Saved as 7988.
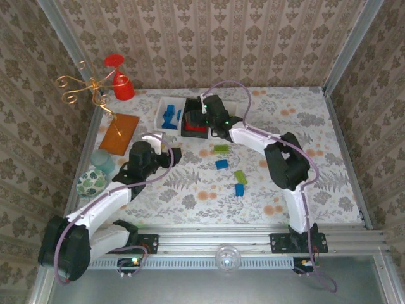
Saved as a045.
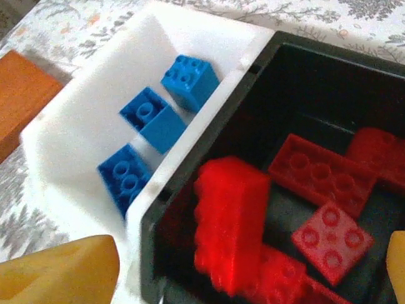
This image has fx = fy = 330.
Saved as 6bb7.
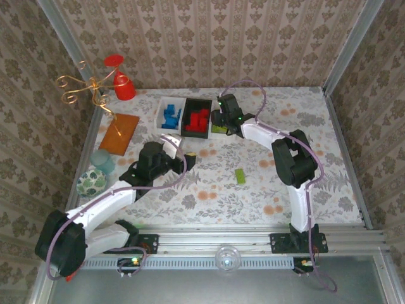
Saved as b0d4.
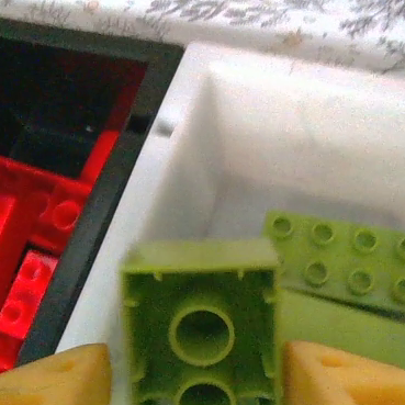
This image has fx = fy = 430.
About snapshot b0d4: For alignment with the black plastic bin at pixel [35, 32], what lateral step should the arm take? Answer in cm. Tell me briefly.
Best guess: 6.1 centimetres to the left.

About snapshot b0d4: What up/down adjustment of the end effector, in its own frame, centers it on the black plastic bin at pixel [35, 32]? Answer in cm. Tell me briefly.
Move 6.1 centimetres up.

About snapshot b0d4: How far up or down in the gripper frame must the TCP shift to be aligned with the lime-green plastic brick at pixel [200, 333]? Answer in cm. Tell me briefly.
Roughly 0.7 centimetres up.

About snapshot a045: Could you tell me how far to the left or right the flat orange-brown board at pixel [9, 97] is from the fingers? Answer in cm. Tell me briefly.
Estimate: 25.4 centimetres to the left.

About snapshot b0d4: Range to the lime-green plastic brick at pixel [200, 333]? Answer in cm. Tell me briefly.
9.3 centimetres.

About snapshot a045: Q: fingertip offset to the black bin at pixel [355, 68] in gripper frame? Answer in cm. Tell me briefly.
6.0 centimetres to the right, 2.3 centimetres up and 11.1 centimetres forward in the gripper frame.

